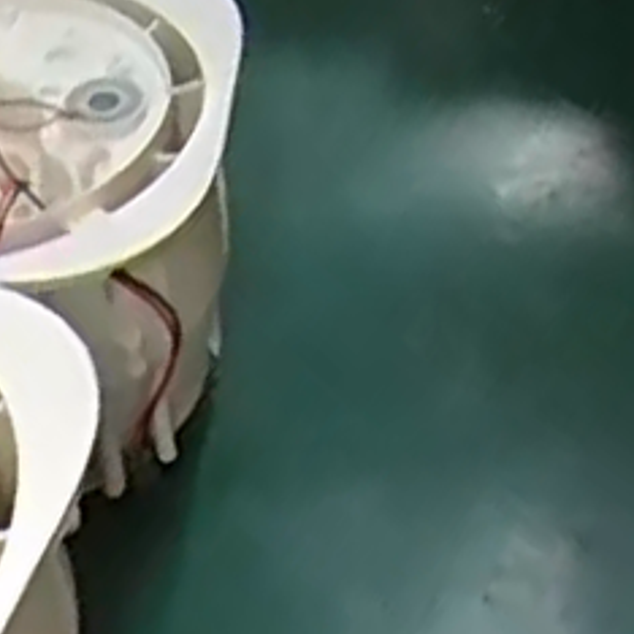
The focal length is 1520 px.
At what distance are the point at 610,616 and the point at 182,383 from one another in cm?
13.1

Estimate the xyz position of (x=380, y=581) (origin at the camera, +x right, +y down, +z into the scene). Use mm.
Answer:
(17, 68, 399)

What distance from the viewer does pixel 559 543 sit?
40.1cm

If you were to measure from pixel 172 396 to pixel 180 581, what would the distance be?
2.04 inches

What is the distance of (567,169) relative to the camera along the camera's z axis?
0.504m

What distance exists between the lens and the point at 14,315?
0.318 metres

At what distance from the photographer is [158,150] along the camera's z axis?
38.1 cm

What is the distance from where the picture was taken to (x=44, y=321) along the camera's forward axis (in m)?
0.315

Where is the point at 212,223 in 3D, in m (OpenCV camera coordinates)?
(-0.029, -0.026, 0.421)

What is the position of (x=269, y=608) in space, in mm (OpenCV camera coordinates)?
(-12, 74, 394)

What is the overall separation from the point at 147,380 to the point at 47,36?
0.103 metres

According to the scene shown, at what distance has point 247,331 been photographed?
1.529 feet

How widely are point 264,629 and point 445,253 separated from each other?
15.4 centimetres

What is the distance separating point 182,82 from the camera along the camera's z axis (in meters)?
0.406

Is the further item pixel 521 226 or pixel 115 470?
pixel 521 226

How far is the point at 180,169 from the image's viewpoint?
0.362 m

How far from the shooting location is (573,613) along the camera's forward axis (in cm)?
38.4

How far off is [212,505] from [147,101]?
0.368ft

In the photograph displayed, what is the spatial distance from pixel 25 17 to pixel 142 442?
0.408 feet
